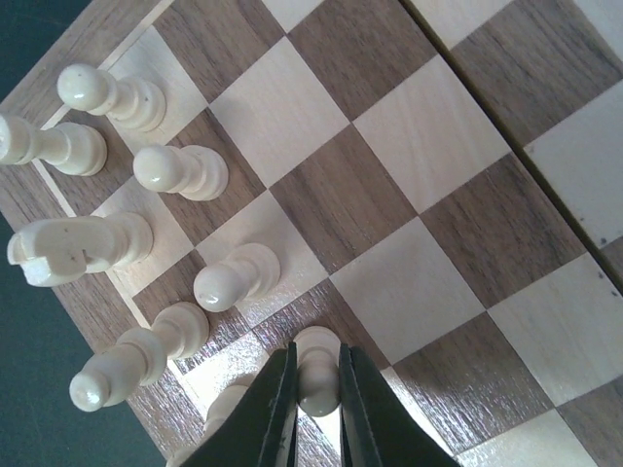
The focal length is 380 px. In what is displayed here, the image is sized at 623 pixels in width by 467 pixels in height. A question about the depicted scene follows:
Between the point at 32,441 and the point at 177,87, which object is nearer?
the point at 177,87

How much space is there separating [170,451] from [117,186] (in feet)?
0.30

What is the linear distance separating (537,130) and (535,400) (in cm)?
6.9

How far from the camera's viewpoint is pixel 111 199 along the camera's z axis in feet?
0.40

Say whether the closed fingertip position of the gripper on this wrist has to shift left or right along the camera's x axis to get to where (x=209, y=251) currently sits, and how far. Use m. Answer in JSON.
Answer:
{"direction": "left", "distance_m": 0.032}

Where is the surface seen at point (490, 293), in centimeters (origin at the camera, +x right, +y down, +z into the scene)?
(4.7, 1.5, 9.8)

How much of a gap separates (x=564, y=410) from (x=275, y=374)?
0.08m

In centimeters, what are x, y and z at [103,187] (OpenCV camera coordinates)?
(-6.6, -1.5, 12.2)

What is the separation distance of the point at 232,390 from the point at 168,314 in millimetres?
30

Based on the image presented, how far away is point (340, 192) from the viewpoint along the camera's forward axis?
0.10 meters

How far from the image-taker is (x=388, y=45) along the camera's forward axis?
0.320 ft

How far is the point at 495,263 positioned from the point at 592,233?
23 mm

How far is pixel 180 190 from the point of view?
0.10 m

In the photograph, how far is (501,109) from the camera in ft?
0.30

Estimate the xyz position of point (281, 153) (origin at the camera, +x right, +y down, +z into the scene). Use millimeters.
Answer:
(-7, -23, 107)

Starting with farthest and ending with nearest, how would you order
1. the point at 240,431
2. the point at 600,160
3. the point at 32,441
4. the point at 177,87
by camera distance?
the point at 32,441, the point at 177,87, the point at 600,160, the point at 240,431

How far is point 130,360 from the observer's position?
8.8 centimetres

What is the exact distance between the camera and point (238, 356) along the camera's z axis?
0.12 metres

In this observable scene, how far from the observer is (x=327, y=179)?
0.10 metres

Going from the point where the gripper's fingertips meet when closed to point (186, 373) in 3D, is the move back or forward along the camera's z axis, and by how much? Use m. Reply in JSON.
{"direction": "forward", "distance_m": 0.027}

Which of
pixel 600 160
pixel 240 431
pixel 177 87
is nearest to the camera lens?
pixel 240 431

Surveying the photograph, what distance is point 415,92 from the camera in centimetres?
9.7

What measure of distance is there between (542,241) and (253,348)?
84 mm

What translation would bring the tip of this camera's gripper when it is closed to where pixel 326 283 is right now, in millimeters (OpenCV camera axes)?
(3, -19, 12)

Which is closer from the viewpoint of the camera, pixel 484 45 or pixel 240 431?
pixel 240 431

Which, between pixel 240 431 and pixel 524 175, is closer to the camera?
pixel 240 431

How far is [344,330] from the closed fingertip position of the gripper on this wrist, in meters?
0.02
